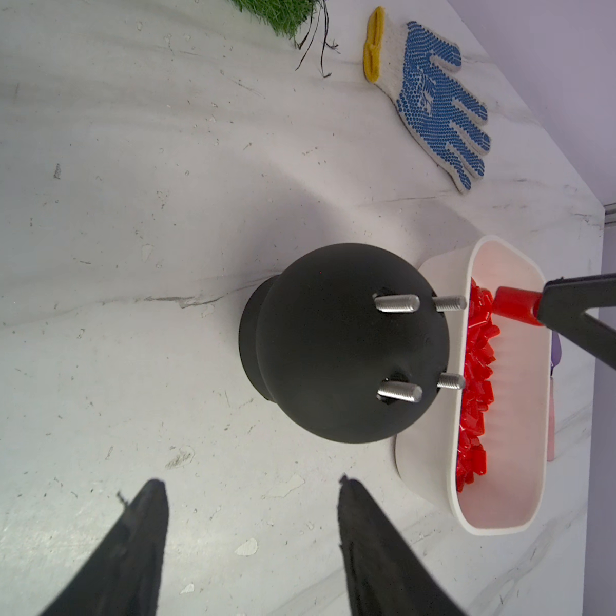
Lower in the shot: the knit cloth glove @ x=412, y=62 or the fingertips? The fingertips
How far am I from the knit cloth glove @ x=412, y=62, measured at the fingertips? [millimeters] Approx. 432 mm
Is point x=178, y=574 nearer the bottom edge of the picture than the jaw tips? Yes
